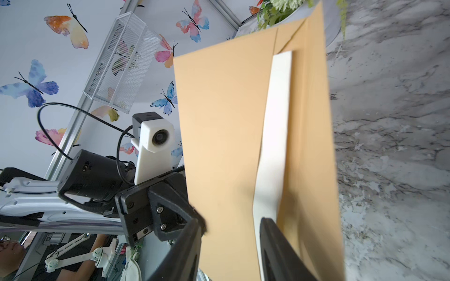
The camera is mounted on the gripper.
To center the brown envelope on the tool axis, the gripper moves 0.00 meters left and 0.08 meters up.
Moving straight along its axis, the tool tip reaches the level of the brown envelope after 0.05 meters.
